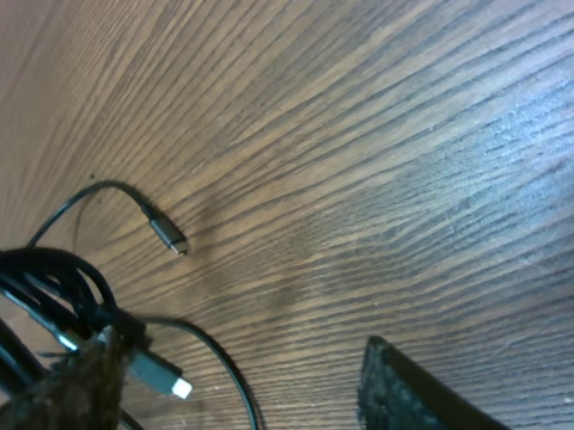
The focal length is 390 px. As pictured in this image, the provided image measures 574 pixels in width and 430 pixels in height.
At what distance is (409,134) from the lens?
0.494ft

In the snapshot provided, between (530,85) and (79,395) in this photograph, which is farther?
(530,85)

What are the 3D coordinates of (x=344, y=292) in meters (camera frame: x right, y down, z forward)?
(0.024, 0.033, 0.169)

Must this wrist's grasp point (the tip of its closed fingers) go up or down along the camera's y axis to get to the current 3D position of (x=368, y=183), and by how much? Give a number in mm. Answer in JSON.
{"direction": "up", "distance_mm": 47}

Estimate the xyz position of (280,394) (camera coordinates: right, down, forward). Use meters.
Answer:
(-0.004, 0.088, 0.190)

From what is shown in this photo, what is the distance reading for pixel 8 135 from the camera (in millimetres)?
376

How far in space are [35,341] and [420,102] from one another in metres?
0.396

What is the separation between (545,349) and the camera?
130 millimetres

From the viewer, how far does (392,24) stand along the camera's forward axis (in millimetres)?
152

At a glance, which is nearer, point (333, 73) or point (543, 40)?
point (543, 40)

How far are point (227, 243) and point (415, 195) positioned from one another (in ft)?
0.325

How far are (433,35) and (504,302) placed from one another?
0.096 meters

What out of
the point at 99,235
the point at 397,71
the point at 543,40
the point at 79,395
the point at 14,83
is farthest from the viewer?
the point at 14,83

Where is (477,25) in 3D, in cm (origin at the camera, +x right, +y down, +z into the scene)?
(6.4, -6.4, 13.7)

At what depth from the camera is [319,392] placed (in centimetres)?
17.8

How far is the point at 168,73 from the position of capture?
0.746ft

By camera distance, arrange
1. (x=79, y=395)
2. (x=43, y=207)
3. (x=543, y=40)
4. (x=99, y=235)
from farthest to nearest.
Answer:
(x=43, y=207) → (x=99, y=235) → (x=543, y=40) → (x=79, y=395)

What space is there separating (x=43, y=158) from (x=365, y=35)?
11.98 inches

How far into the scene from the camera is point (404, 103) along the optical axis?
0.151 metres

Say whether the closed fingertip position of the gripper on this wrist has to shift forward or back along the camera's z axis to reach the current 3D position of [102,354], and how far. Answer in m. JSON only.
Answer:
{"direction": "back", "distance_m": 0.020}

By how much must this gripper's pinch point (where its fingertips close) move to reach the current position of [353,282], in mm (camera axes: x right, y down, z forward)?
(37, -6, 72)

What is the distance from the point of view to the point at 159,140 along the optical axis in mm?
235

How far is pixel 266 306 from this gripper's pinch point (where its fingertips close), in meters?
0.099

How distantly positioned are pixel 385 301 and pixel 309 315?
37 millimetres

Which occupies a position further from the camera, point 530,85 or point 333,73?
point 333,73

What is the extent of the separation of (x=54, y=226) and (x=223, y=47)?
0.757 ft

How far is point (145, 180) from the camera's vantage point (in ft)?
0.804
